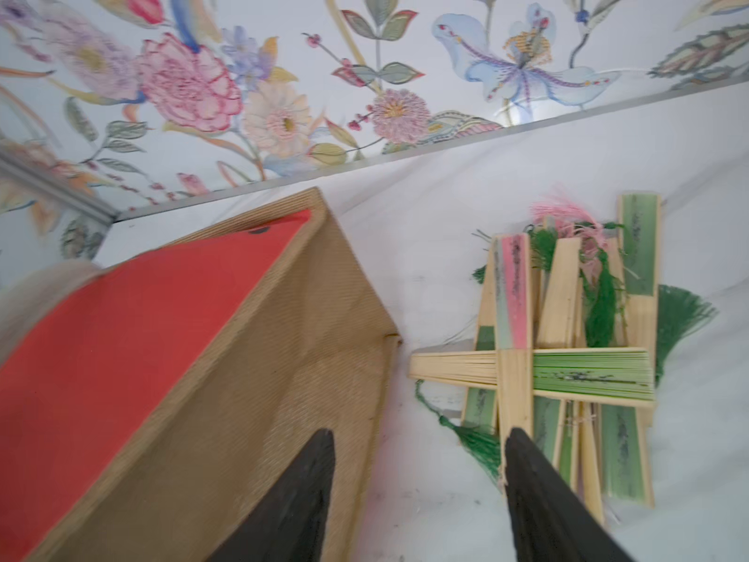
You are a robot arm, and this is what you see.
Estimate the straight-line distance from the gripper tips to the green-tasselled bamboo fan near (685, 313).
The gap between the jaw tips and the green-tasselled bamboo fan near (685, 313) is about 30.3 centimetres.
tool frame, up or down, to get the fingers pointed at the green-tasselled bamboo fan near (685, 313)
In the gripper's own frame, pointing straight at the green-tasselled bamboo fan near (685, 313) requires the gripper to move down.
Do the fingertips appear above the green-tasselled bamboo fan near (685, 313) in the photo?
No.
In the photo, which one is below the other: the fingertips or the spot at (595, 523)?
The spot at (595, 523) appears below the fingertips in the photo.
